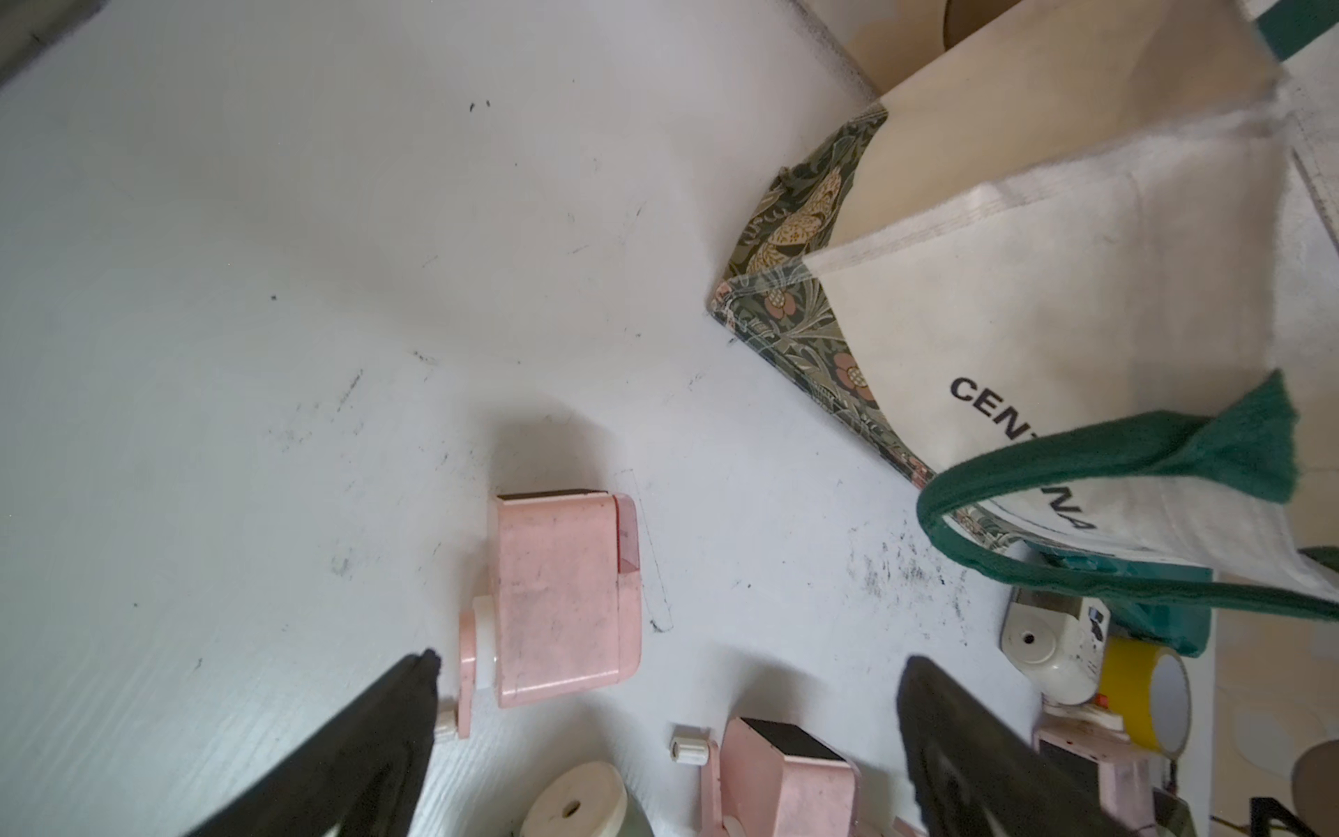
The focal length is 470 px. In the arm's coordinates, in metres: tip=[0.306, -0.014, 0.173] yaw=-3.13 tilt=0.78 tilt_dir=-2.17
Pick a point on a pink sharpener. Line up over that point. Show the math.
Pink sharpener: at (565, 600)
Where the gripper would land: (536, 587)
Error right in the picture ≈ 0.012 m
Error up in the picture ≈ -0.006 m
Picture right, in the arm's axes = (cos(yaw), sin(yaw)) = (cos(-3.13), sin(-3.13)) = (-1.000, -0.012)
Picture up, in the arm's axes = (-sin(yaw), cos(yaw)) = (0.012, -1.000)
Move = error right × picture right + error up × picture up = 0.012 × (-1.000, -0.012) + (-0.006) × (0.012, -1.000) = (-0.012, 0.006) m
Target = tip + move = (0.306, -0.014) + (-0.012, 0.006) = (0.294, -0.008) m
Distance to move = √((-0.012)² + 0.006²) = 0.013 m
Lined up to begin with (within 0.02 m)? 0.013 < 0.02, so yes
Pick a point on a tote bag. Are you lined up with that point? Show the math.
Tote bag: at (1049, 326)
Where the gripper would land: (536, 587)
Error right in the picture ≈ 0.150 m
Error up in the picture ≈ 0.089 m
Picture right, in the arm's axes = (cos(yaw), sin(yaw)) = (cos(-3.13), sin(-3.13)) = (-1.000, -0.012)
Picture up, in the arm's axes = (-sin(yaw), cos(yaw)) = (0.012, -1.000)
Move = error right × picture right + error up × picture up = 0.150 × (-1.000, -0.012) + 0.089 × (0.012, -1.000) = (-0.149, -0.091) m
Target = tip + move = (0.306, -0.014) + (-0.149, -0.091) = (0.157, -0.105) m
Distance to move = √((-0.149)² + (-0.091)²) = 0.175 m
Lined up (within 0.02 m)? 0.175 ≥ 0.02, so no
